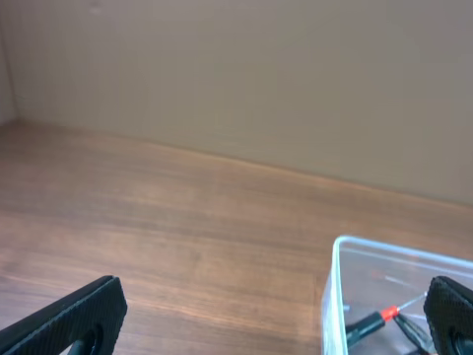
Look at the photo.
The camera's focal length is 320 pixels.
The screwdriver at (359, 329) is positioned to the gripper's right.
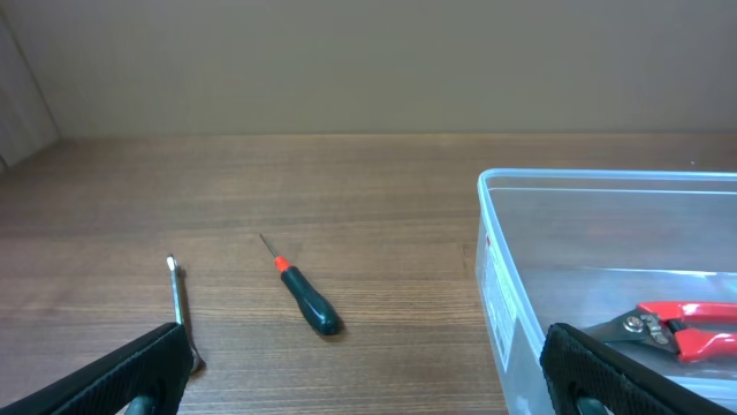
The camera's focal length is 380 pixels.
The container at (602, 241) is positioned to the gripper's right.
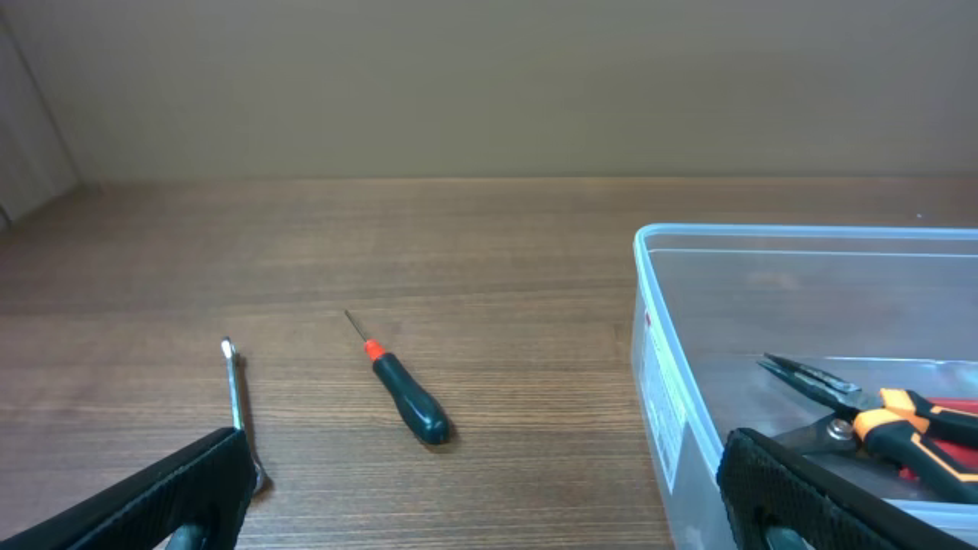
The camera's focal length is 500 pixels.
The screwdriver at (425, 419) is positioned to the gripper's left.
